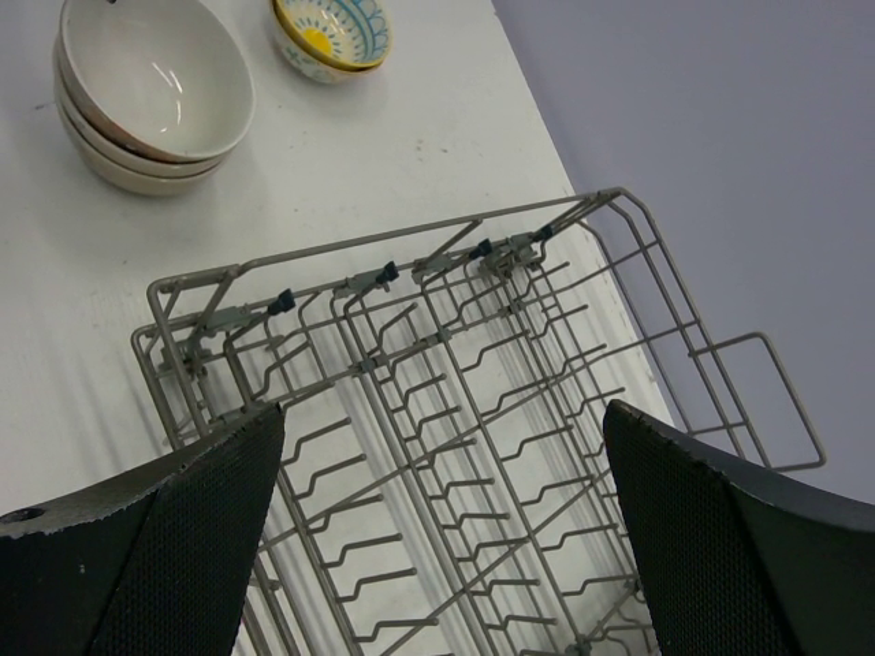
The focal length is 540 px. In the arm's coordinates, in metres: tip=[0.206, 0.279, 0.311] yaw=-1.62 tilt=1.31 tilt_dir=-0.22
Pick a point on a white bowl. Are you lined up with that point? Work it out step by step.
White bowl: pixel (156, 74)
Spot straight below the gripper: (222, 493)
Offset right in the image ~ -0.104 m
Offset up in the image ~ 0.299 m
Image right, in the arm's axes = (cos(yaw), sin(yaw)) = (cos(-1.62), sin(-1.62)) = (-0.049, -0.999)
Image up, in the arm's axes = (-sin(yaw), cos(yaw)) = (0.999, -0.049)
Move = offset right * image right + offset up * image up = -0.104 * (-0.049, -0.999) + 0.299 * (0.999, -0.049) = (0.304, 0.089) m
Target = tip + move = (0.206, 0.279) + (0.304, 0.089) = (0.510, 0.368) m
Length of the move = sqrt(0.304**2 + 0.089**2) = 0.317 m
Lined up (within 0.02 m)? 0.317 >= 0.02, so no
